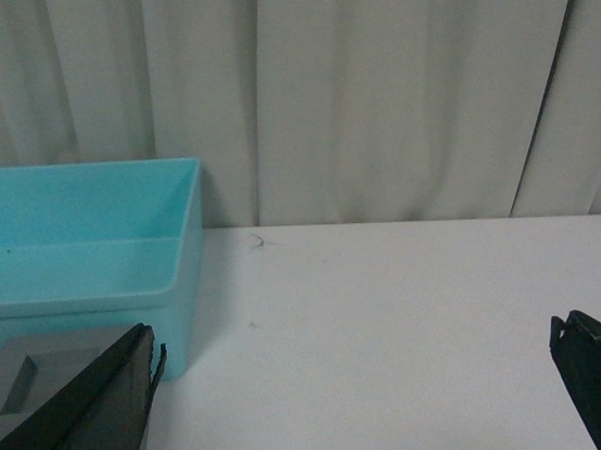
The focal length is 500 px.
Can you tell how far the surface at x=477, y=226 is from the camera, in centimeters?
62.9 cm

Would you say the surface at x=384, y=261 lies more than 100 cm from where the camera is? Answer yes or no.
no

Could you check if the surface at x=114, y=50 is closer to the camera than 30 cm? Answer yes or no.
no

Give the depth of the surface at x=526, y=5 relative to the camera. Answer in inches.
18.9 in

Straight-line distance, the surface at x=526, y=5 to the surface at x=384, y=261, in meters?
0.296 m

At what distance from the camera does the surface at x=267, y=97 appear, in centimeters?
51.8 cm

